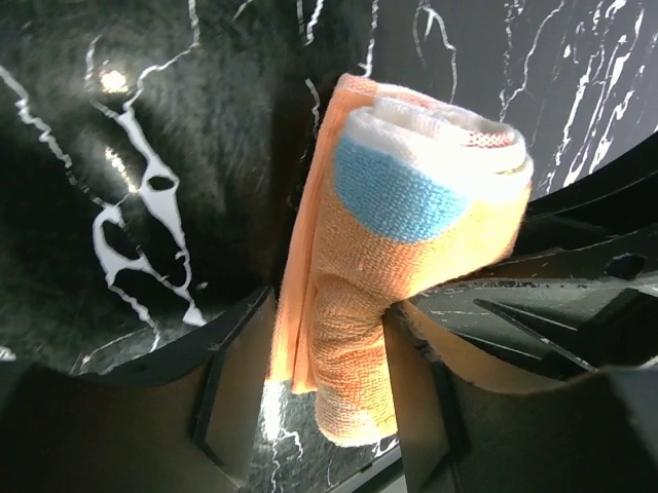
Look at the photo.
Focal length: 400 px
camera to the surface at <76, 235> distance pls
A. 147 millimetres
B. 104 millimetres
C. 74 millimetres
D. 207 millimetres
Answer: B. 104 millimetres
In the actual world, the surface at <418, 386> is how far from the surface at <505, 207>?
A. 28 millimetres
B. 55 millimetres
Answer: B. 55 millimetres
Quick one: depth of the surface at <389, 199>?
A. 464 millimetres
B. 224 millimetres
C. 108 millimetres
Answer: C. 108 millimetres
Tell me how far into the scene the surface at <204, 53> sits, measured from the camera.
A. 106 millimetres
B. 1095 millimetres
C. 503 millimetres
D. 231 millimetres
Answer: A. 106 millimetres
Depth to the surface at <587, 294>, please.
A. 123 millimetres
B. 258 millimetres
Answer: A. 123 millimetres
